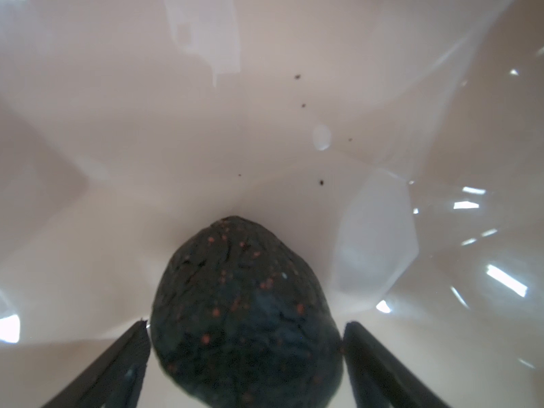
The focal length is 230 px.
Prompt: Assess if pixel (385, 273) is at a larger distance from the camera than pixel (211, 235).
Response: Yes

Prompt: Guess how far pixel (432, 232) is from the lens. Answer in millimeters.
Response: Roughly 99 mm

Prompt: Find the real distance, not the image one, between pixel (385, 273) and pixel (254, 116). Answer in millimeters.
Response: Roughly 86 mm

Prompt: Let me know the depth of pixel (371, 128). Answer in millimeters.
Response: Roughly 81 mm

Prompt: Guess how far pixel (25, 209) is from the lens. Answer in millimeters.
Response: Roughly 60 mm

